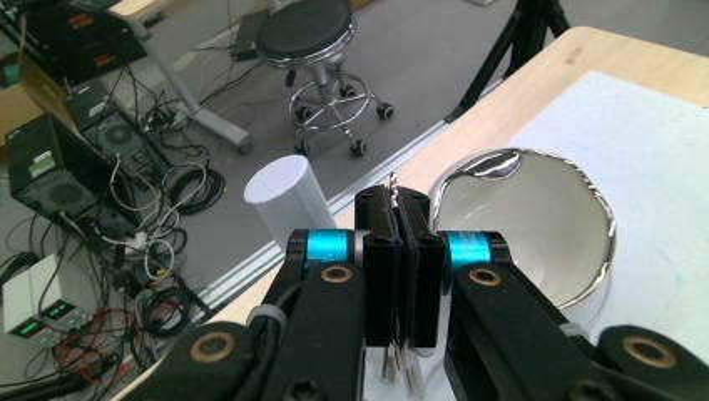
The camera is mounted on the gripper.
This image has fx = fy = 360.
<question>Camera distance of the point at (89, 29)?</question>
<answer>Looks like 6.6ft.</answer>
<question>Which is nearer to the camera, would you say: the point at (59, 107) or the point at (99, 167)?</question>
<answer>The point at (99, 167) is closest.</answer>
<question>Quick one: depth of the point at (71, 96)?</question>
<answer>4.6ft or so.</answer>
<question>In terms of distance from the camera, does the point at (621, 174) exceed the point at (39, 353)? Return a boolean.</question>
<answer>false</answer>
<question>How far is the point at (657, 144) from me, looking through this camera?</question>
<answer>1.2ft from the camera.</answer>
